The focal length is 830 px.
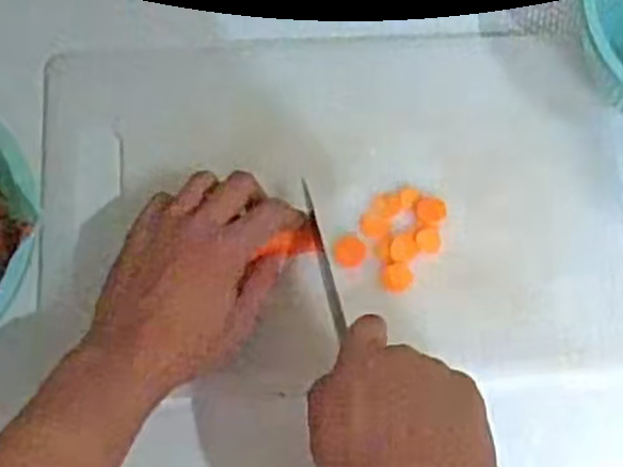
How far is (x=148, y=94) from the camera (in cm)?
60.5

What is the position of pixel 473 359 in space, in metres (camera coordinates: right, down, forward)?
(0.107, 0.083, 0.543)

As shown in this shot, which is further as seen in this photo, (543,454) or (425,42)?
(425,42)

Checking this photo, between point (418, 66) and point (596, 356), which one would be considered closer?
point (596, 356)

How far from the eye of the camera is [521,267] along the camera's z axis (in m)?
0.554

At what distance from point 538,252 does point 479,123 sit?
101 mm

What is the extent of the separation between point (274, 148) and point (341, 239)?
0.083 m

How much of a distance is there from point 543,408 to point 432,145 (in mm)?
195

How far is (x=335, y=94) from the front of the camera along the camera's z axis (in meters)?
0.603

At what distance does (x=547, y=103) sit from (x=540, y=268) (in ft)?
0.392

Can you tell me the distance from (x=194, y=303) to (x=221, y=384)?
86mm

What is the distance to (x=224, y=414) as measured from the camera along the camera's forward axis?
21.21 inches

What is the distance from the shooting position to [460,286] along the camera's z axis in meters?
0.553

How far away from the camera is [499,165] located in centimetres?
57.2

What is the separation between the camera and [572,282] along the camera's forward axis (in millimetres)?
552

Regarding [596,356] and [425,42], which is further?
[425,42]

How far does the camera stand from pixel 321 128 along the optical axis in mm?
594

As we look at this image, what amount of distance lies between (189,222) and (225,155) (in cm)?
10.4

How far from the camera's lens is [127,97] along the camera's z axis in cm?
60.4

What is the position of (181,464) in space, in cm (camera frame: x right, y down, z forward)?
(-8.2, 14.6, 52.6)

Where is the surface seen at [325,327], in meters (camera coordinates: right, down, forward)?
(0.010, 0.062, 0.547)
